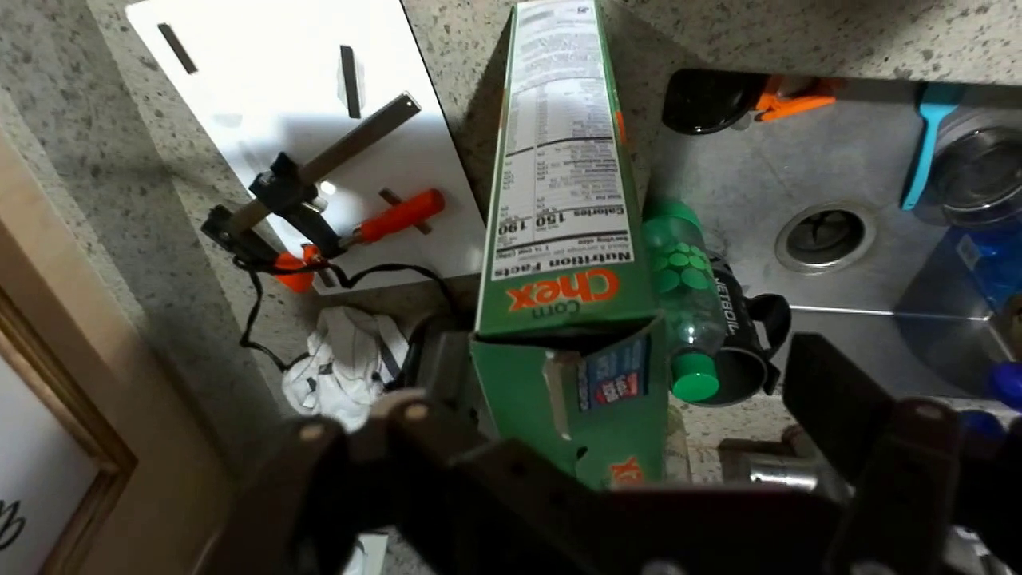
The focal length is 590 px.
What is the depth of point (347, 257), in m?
0.56
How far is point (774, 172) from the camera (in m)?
0.66
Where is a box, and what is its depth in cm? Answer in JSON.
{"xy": [569, 356], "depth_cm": 19.0}
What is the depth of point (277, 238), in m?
0.55
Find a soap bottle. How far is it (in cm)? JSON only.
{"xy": [672, 230], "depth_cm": 64.2}
